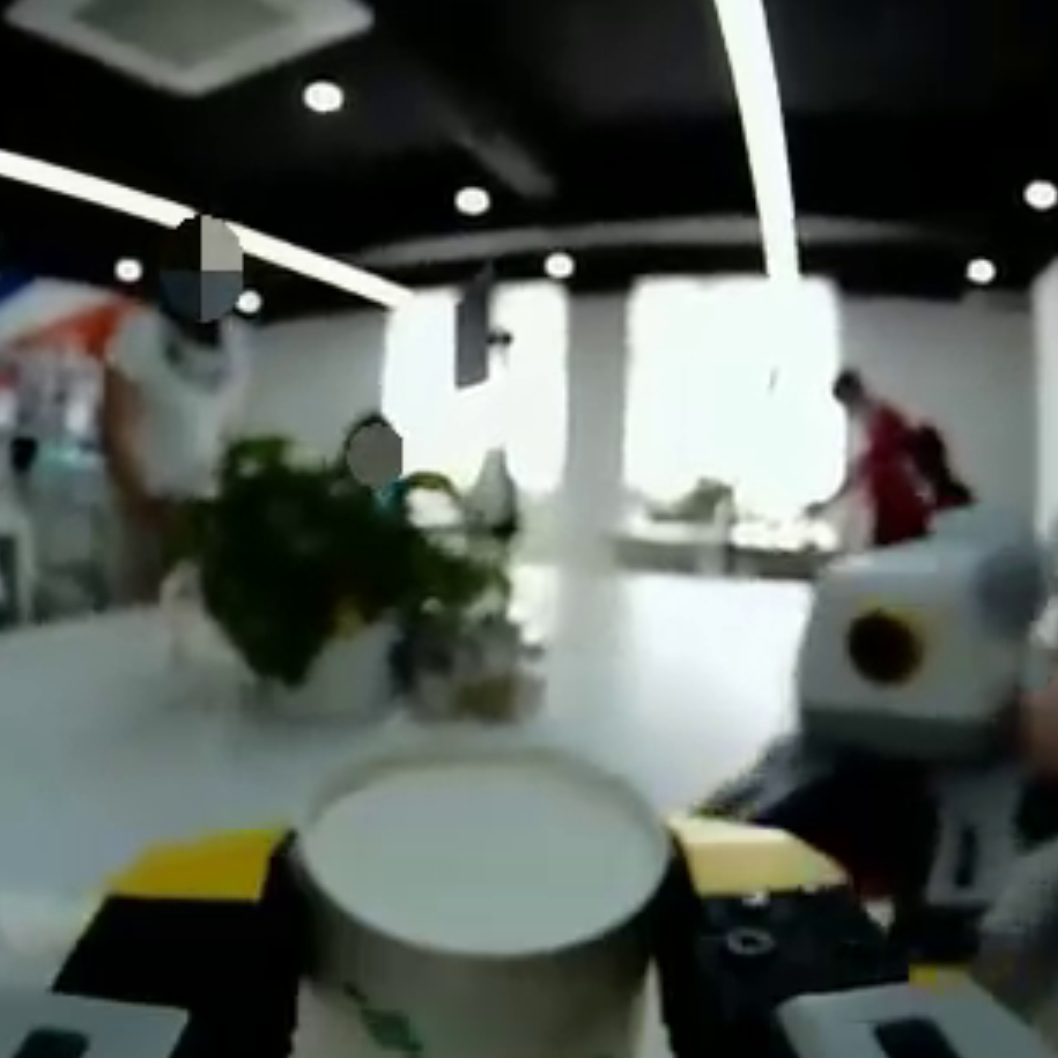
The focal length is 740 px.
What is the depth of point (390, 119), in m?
3.568
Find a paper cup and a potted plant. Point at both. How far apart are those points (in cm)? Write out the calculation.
Paper cup: pixel (476, 886), depth ≈ 8.5 cm
Potted plant: pixel (317, 567), depth ≈ 71.4 cm
Offset in the image plane ≈ 13.9 cm
Depth offset = 71.4 - 8.5 = 62.9 cm
Total distance = sqrt(offset in the image plane^2 + depth offset^2) = sqrt(13.9^2 + 62.9^2) = 64.4 cm
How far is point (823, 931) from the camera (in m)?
0.067
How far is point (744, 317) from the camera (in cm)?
504.9
